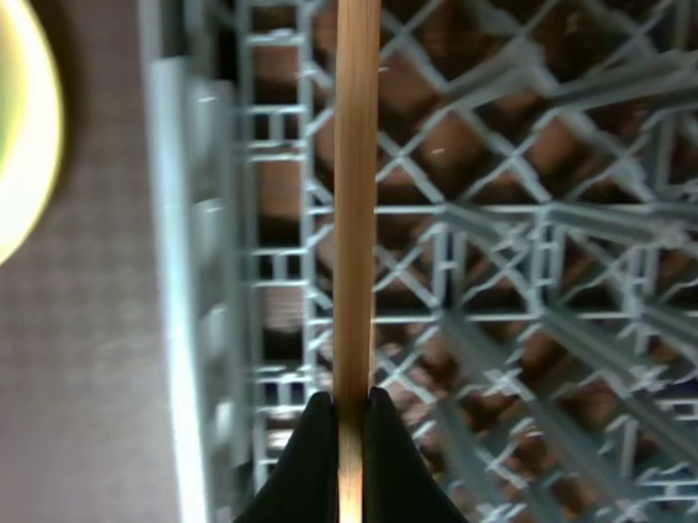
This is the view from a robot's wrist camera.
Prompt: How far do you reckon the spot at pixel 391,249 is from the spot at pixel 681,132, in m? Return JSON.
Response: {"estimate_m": 0.15}

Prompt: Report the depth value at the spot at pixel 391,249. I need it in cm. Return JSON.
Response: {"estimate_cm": 24}

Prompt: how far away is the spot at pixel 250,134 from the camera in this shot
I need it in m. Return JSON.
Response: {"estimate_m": 0.22}

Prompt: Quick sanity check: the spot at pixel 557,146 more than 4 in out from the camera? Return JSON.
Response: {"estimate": true}

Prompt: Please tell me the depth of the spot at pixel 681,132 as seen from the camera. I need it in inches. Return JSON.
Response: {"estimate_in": 9}

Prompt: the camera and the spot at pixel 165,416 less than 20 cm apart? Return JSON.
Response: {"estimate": false}

